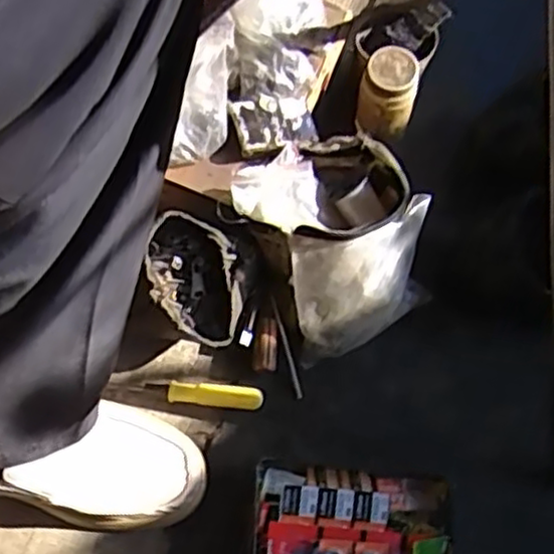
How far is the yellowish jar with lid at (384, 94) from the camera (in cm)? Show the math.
Opposite edges: (399, 46), (374, 139)
Physical size ≈ 9.0 cm
Apparent size = sqrt((399 - 374)^2 + (139 - 46)^2) = 96 px
Focal length ≈ 730 px
Distance = focal length * physical size / apparent size = 730 * 9.0 / 96 = 68.4 cm
